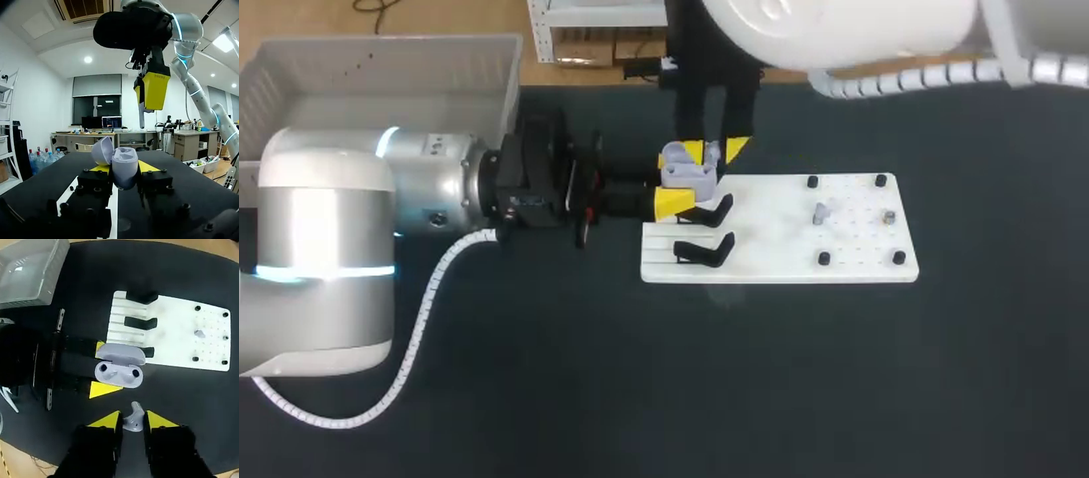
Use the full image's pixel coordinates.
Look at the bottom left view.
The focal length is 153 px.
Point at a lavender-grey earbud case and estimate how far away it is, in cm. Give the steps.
Location: (119, 371)
Edges: (117, 385), (122, 344)
Apparent size = √((122 - 117)² + (385 - 344)²) = 41 px
Physical size ≈ 4.1 cm
Distance from the camera = focal length × physical size / apparent size = 153 × 4.1 / 41 = 15.3 cm
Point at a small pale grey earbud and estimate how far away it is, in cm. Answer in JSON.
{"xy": [132, 422], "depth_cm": 10.4}
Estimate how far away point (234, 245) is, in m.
1.150
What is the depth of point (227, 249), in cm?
114.9
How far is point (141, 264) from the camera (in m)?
0.338
